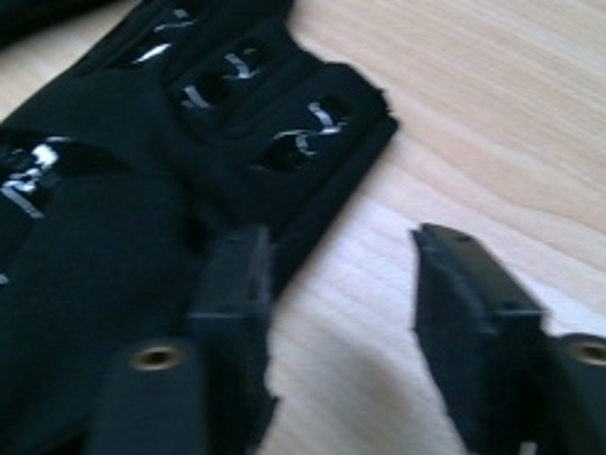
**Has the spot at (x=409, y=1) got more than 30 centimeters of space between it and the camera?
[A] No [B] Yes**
[A]

